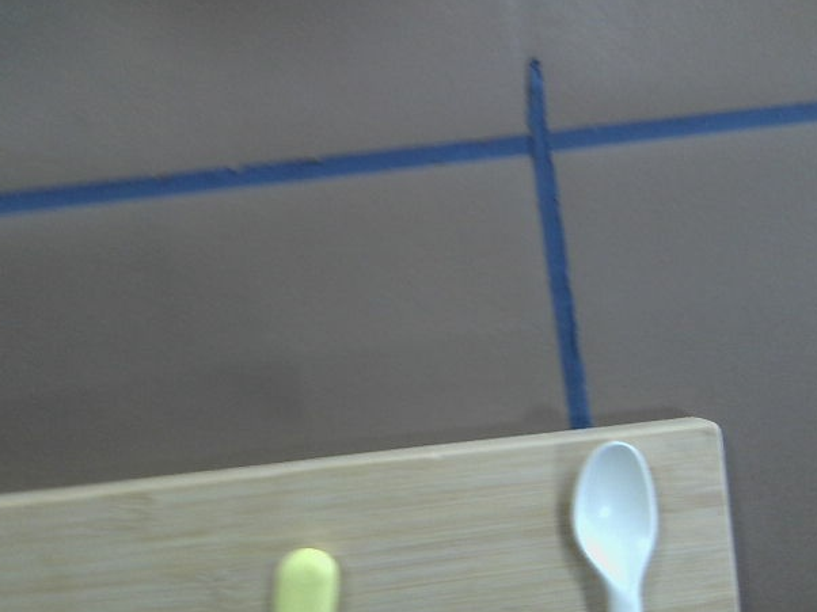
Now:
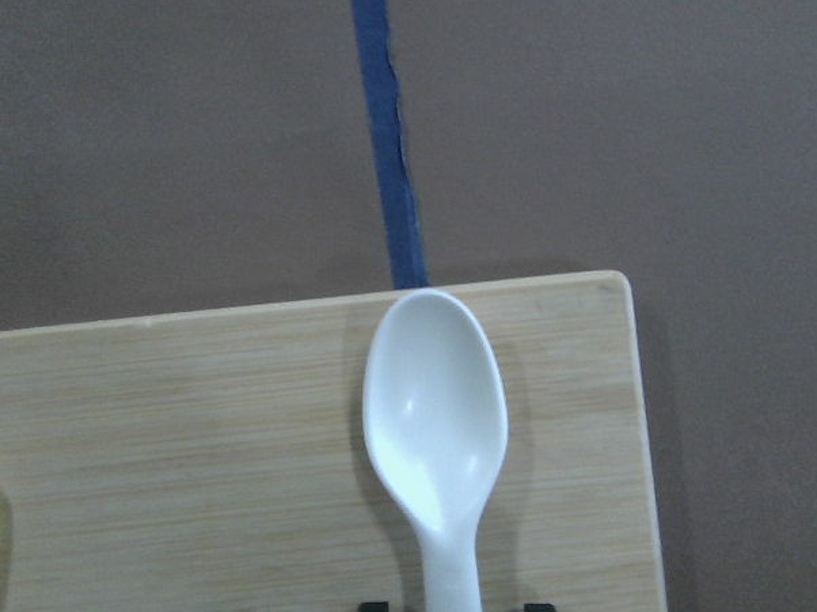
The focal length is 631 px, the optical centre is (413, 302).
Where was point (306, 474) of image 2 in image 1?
[531, 549]
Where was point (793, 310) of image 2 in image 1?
[807, 439]
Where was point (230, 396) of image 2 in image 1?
[485, 501]
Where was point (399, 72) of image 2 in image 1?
[572, 290]
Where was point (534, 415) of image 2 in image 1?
[665, 511]
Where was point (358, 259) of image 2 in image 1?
[548, 409]
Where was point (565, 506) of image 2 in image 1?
[683, 566]
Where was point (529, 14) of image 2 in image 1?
[651, 254]
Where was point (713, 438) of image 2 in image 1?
[761, 520]
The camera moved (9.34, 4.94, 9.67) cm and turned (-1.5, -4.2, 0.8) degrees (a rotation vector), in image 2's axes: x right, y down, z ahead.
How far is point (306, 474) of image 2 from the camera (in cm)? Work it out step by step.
Same point in image 1: (531, 549)
Lens distortion: small
Without the rotation = (531, 549) rotated by (1.5, 4.2, -0.8) degrees = (582, 532)
Parallax in x = 582 - 306 = 276 px
Pixels from centre = 582 - 413 = 169 px
Depth = (focal length * move right - pixels from centre * move ahead) / parallax = (631 * 9.34 - 169 * 9.67) / 276 = (5893.54 - 1634.23) / 276 = 4259.31 / 276 = 15.4 cm
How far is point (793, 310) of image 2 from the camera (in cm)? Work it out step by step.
Same point in image 1: (807, 439)
Lens distortion: small
Without the rotation = (807, 439) rotated by (1.5, 4.2, -0.8) degrees = (874, 422)
Parallax in y = 422 - 310 = 112 px
Pixels from centre = 422 - 302 = 120 px
Depth = (focal length * move down - pixels from centre * move ahead) / parallax = (631 * 4.94 - 120 * 9.67) / 112 = (3117.14 - 1160.4) / 112 = 1956.74 / 112 = 17.5 cm
